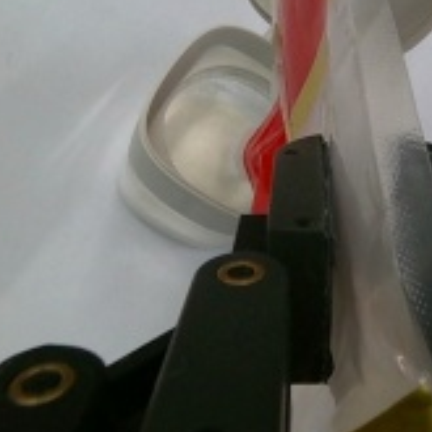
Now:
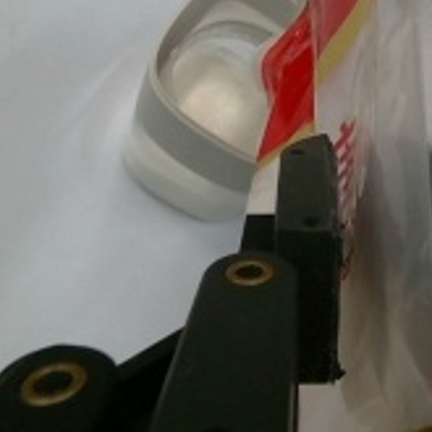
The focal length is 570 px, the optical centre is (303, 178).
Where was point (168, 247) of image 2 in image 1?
[163, 274]
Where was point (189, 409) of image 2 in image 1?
on the gripper
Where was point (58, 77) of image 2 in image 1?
[55, 106]
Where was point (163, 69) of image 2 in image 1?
[156, 115]
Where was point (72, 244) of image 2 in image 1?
[69, 273]
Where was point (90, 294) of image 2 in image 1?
[87, 321]
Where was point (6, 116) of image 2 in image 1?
[4, 147]
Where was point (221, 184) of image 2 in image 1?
[212, 227]
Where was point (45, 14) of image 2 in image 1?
[42, 42]
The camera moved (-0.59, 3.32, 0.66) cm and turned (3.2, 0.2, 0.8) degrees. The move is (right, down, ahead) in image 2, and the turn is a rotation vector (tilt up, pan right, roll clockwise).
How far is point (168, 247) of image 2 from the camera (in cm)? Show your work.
Match in image 1: (163, 274)
Lens distortion: small
Without the rotation = (163, 274) rotated by (-3.2, -0.2, -0.8) degrees = (161, 309)
Parallax in y = 309 - 247 = 62 px
Pixels from centre = 309 - 178 = 131 px
Depth = (focal length × move down - pixels from centre × move ahead) / parallax = (570 × 3.32 - 131 × 0.66) / 62 = (1892.4 - 86.46) / 62 = 1805.94 / 62 = 29.1 cm
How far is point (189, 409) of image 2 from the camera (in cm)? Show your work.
Match in image 1: it moves with the camera, so can't triangulate
Estimated depth ≈ 5.5 cm
